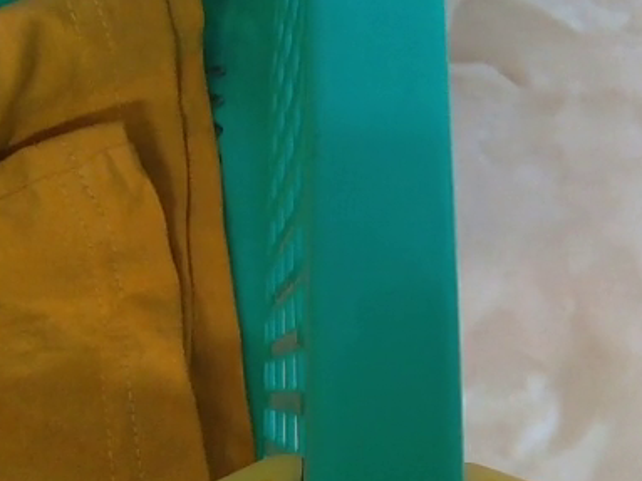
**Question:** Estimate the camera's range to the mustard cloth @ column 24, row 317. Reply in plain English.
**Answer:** The distance from the camera to the mustard cloth @ column 24, row 317 comes out to 17.0 cm.

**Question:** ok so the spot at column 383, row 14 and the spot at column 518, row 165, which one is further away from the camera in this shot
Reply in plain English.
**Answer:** In this photo, of the spot at column 383, row 14 and the spot at column 518, row 165, the more distant one is the spot at column 518, row 165.

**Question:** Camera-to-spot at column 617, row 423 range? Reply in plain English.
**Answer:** Looking through the camera, the spot at column 617, row 423 is about 16.3 cm away.

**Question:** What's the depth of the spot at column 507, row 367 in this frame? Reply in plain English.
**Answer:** The distance from the camera to the spot at column 507, row 367 is 16.9 cm.

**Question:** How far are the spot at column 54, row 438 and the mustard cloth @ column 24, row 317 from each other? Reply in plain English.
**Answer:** The direct distance between the spot at column 54, row 438 and the mustard cloth @ column 24, row 317 works out to 3.1 cm.

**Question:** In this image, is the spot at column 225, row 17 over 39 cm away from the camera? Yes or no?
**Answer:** No.

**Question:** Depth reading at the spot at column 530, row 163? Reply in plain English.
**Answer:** Measured from the camera, the spot at column 530, row 163 is 18.0 cm away.

